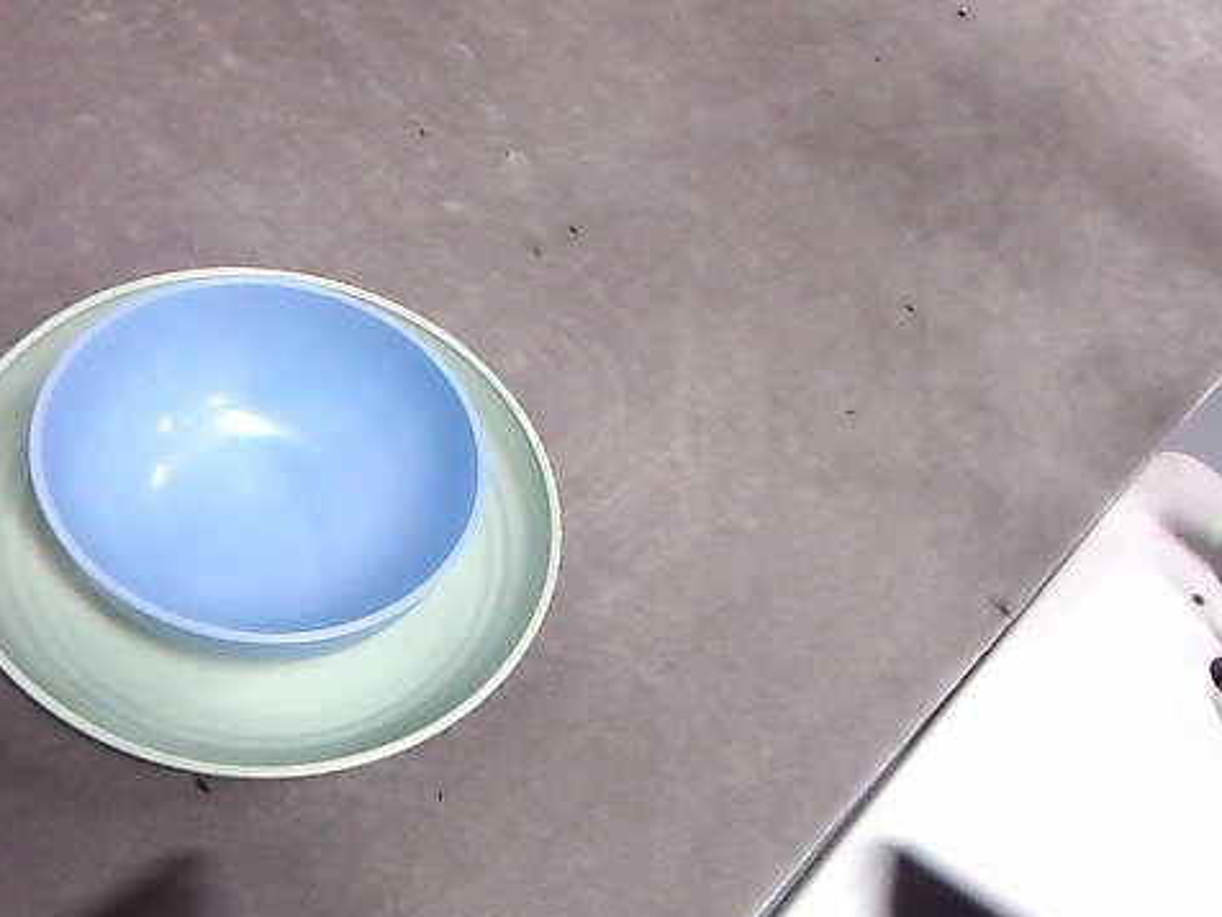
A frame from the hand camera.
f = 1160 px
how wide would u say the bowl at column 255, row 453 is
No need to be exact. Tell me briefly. Just about 140 millimetres.
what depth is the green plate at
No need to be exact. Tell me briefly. Roughly 363 millimetres.
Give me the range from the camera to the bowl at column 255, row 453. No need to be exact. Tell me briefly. Close to 412 millimetres.
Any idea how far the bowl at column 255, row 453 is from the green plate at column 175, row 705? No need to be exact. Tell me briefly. It's about 98 millimetres.
